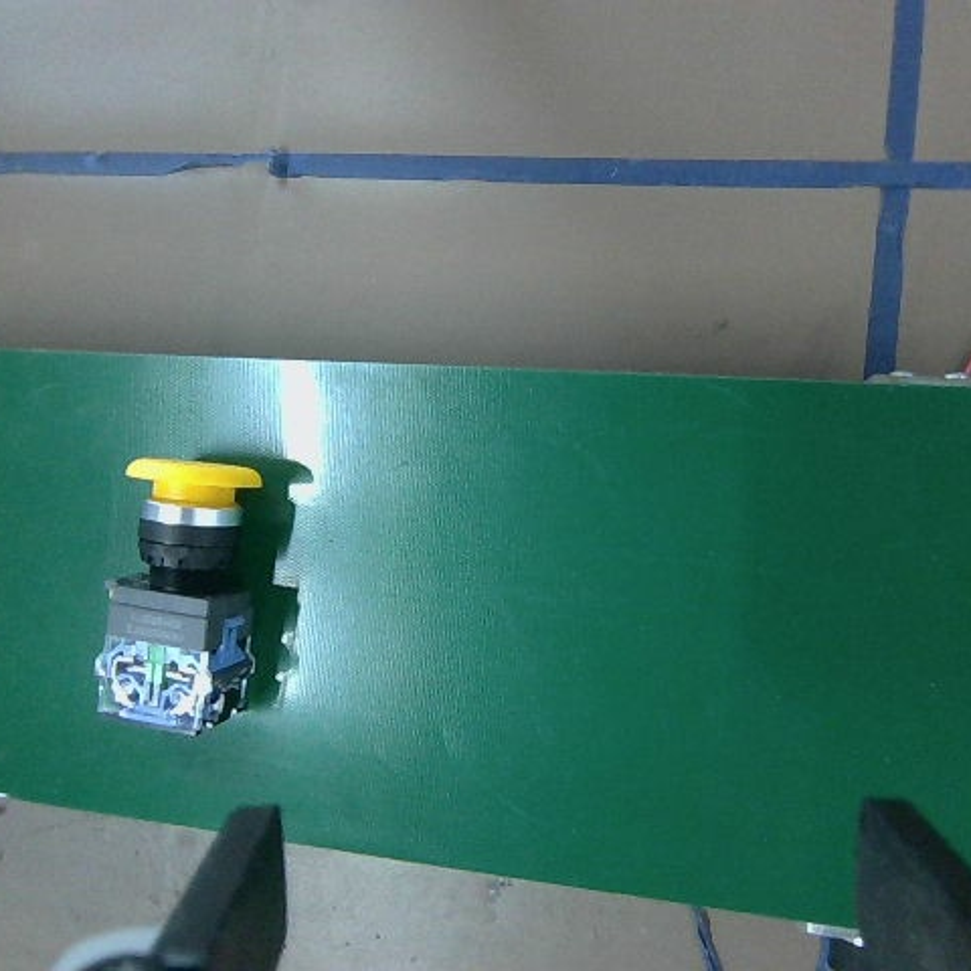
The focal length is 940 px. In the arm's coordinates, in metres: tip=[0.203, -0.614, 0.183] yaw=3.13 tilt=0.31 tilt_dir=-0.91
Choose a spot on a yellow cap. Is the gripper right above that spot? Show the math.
Yellow cap: pixel (183, 484)
Going straight down, the gripper lands at: (618, 732)
Offset right in the picture ~ -0.126 m
Offset up in the picture ~ 0.077 m
Picture right, in the arm's axes = (cos(yaw), sin(yaw)) = (cos(3.13), sin(3.13)) = (-1.000, 0.012)
Picture up, in the arm's axes = (-sin(yaw), cos(yaw)) = (-0.012, -1.000)
Move = offset right * picture right + offset up * picture up = -0.126 * (-1.000, 0.012) + 0.077 * (-0.012, -1.000) = (0.125, -0.079) m
Target = tip + move = (0.203, -0.614) + (0.125, -0.079) = (0.328, -0.693) m
Distance to move = sqrt(0.125**2 + (-0.079)**2) = 0.148 m
Lined up (within 0.02 m)? 0.148 >= 0.02, so no
